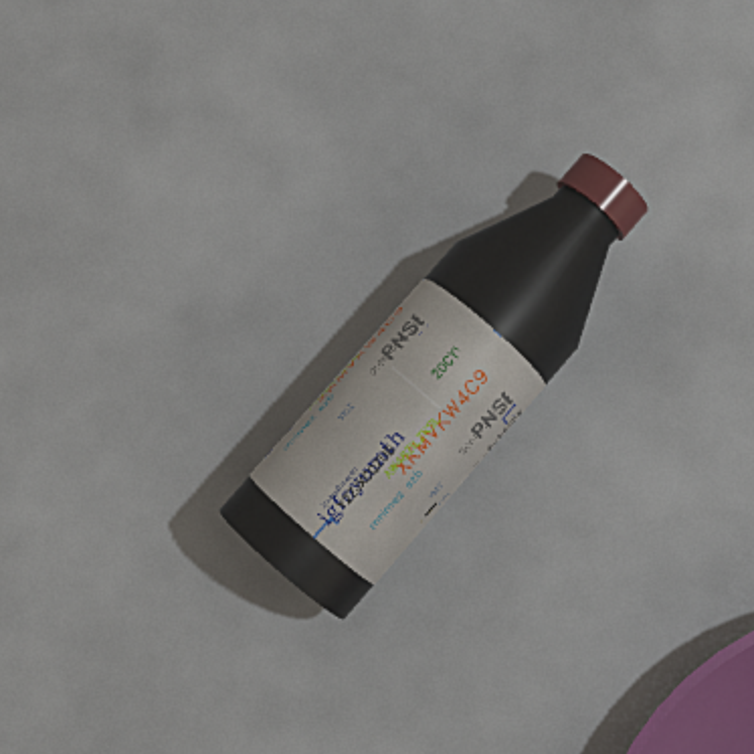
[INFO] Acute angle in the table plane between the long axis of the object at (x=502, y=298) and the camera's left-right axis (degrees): 49 deg
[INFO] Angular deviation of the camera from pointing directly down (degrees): 9 deg
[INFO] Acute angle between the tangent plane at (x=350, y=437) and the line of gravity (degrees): 75 deg
